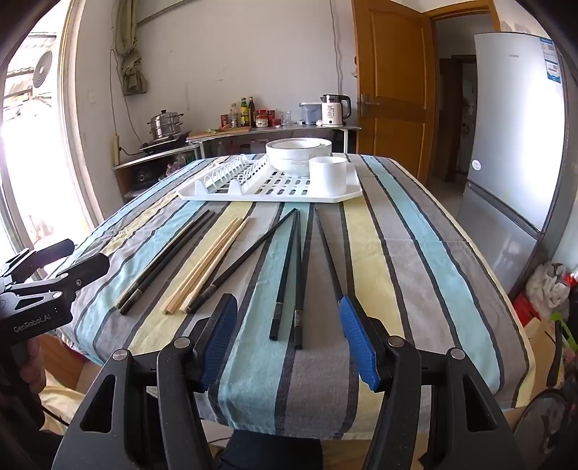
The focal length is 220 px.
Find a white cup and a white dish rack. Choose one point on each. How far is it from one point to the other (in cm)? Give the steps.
White cup: at (328, 172), depth ≈ 36.0 cm
White dish rack: at (262, 185), depth ≈ 46.4 cm
Gap across the image ≈ 12.3 cm
Depth gap = 46.4 − 36.0 = 10.4 cm
Distance = √(gap across the image² + depth gap²) = √(12.3² + 10.4²) = 16.1 cm
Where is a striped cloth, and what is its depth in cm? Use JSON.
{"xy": [416, 273], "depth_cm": 23.1}
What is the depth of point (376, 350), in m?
0.07
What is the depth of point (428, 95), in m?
1.28
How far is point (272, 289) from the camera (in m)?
0.23
